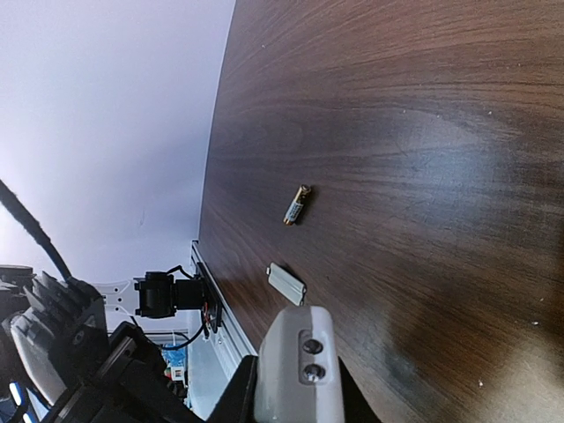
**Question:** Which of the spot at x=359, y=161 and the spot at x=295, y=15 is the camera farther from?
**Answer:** spot at x=295, y=15

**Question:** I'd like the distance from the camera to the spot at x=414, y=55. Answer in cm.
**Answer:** 16.0

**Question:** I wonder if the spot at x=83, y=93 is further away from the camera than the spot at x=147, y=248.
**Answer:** No.

